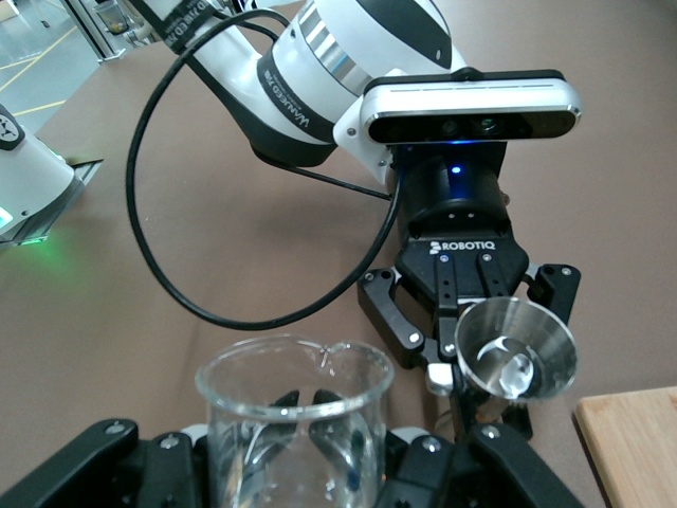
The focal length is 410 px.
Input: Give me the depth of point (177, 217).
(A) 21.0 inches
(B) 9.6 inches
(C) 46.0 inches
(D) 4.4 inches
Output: A
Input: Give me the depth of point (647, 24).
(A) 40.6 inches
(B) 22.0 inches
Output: B
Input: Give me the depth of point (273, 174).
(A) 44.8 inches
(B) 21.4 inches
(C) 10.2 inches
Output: B
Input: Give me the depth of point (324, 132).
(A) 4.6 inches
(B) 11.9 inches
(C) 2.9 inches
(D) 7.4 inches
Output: B
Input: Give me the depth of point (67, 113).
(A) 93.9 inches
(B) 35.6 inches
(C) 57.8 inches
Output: B
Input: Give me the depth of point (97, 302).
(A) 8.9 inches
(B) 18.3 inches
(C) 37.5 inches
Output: B
